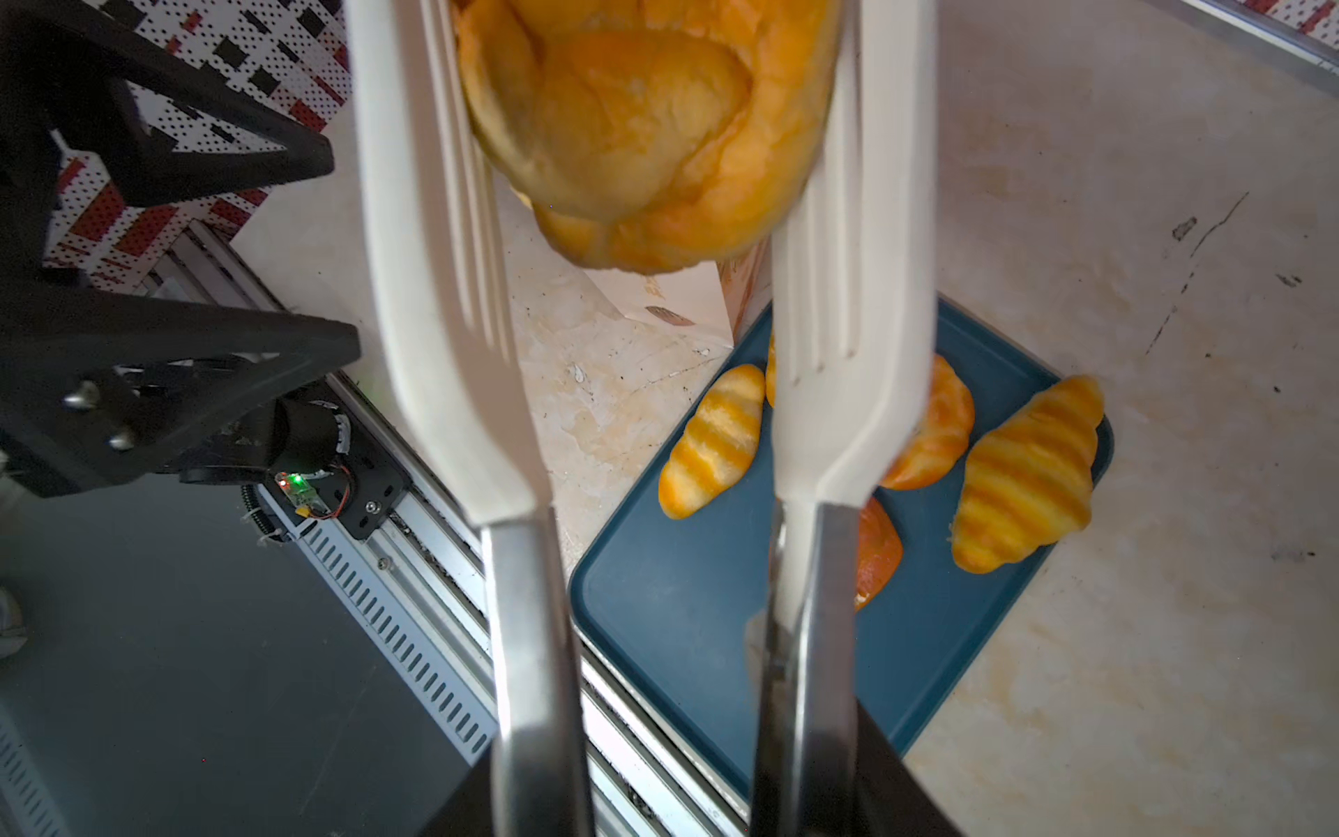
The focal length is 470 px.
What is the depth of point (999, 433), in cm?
33.8
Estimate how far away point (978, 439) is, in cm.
36.4
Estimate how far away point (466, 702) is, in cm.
40.3
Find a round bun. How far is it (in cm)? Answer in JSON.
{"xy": [648, 111], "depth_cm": 7.1}
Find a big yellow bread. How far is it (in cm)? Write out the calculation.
Location: (1025, 501)
Endpoints: (1016, 561), (1037, 395)
Size in the image = sqrt((1037 - 1016)^2 + (561 - 395)^2) = 167 px
Actual size: about 11.3 cm
Distance from the camera = focal length * actual size / size in the image = 470 * 11.3 / 167 = 31.8 cm
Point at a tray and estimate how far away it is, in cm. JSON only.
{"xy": [667, 579], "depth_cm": 38.9}
